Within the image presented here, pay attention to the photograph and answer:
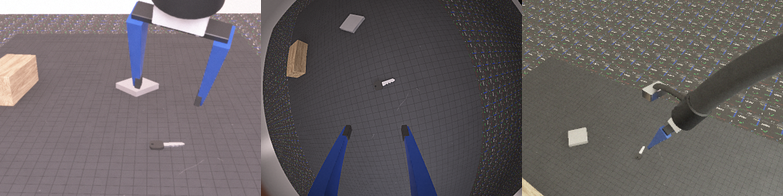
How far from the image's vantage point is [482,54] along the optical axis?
839 millimetres

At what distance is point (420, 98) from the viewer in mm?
214

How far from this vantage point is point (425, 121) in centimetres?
21.3

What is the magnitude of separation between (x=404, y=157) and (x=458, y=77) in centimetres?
22.3

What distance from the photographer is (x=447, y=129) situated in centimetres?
20.7

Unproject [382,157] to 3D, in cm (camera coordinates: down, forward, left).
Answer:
(14.8, 22.8, 2.1)

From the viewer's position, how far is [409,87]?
0.217 metres

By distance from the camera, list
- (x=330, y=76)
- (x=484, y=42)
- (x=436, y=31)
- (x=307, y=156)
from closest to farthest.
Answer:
1. (x=436, y=31)
2. (x=330, y=76)
3. (x=307, y=156)
4. (x=484, y=42)

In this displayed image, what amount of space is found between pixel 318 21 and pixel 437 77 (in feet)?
1.492

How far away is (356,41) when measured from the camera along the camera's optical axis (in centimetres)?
23.1

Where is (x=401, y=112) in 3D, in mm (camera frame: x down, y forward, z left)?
(31, 220, -21)

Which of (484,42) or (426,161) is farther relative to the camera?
(484,42)

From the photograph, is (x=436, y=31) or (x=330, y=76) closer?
(x=436, y=31)

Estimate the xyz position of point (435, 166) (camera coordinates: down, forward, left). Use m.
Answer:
(0.173, 0.210, -0.116)

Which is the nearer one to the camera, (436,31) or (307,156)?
(436,31)

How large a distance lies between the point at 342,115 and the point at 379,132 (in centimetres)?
10.3

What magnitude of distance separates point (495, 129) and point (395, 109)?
1.510m

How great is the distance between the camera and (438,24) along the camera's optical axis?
20.3 cm

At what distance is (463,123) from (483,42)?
4.652 ft

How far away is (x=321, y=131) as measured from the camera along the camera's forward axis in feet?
0.826

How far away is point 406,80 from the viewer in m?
0.218

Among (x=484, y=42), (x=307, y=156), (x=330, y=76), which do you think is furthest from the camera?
(x=484, y=42)

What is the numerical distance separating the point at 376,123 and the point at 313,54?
11.97 inches
